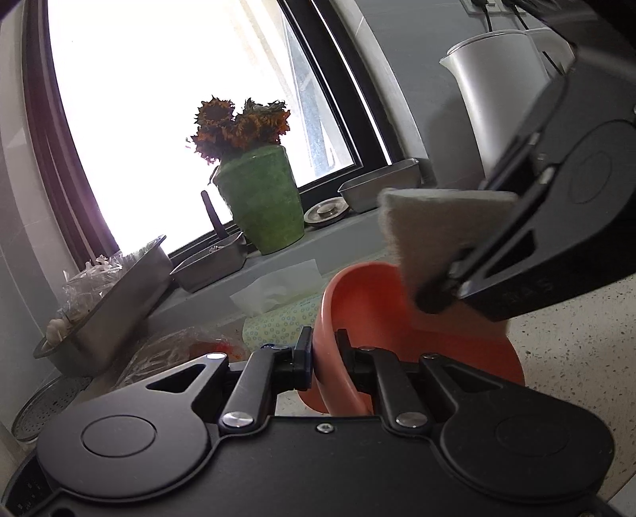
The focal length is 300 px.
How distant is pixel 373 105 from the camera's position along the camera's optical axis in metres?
0.501

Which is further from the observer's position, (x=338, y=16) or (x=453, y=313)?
(x=338, y=16)

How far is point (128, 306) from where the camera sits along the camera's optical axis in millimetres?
415

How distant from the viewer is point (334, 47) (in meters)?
0.495

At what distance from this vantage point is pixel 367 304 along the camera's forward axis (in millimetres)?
185

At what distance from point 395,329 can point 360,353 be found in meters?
0.084

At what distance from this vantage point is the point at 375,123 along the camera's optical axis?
523 mm

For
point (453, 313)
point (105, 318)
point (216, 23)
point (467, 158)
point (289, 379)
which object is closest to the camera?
point (289, 379)

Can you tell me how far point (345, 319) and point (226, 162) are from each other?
358 millimetres

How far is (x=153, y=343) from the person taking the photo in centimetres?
38.2

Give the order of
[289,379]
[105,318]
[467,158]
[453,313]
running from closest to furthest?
1. [289,379]
2. [453,313]
3. [105,318]
4. [467,158]

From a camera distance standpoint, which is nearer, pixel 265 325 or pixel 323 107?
pixel 265 325

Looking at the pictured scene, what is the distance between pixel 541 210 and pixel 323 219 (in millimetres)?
433

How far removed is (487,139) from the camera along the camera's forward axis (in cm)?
31.5

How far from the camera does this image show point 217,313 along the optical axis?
465 mm

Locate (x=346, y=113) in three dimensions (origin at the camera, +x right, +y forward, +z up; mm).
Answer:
(43, 551, 301)

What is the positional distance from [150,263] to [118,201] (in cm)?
27.9

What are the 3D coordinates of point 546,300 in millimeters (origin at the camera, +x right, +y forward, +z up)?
(67, 71, -12)

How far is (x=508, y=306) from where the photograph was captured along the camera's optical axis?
0.085 meters

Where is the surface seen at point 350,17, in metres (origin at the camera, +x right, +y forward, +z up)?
(0.044, 0.389, 0.429)

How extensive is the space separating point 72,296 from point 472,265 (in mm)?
554

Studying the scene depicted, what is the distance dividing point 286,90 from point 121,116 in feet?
1.390
